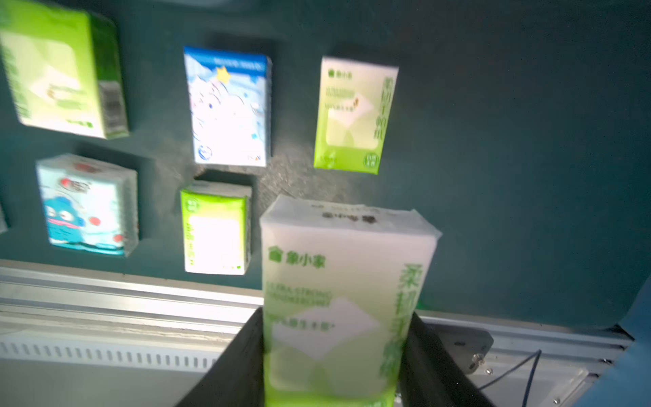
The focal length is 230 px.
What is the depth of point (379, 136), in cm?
17.8
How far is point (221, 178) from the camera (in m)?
0.207
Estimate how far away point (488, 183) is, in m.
0.225
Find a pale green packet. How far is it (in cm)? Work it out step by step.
Pixel: (338, 268)
Edge pixels: (263, 300), (417, 300)
Size in the image = 417 − 263 = 154 px
Real size ≈ 4.6 cm
Depth = focal length × real size / size in the image = 230 × 4.6 / 154 = 6.9 cm
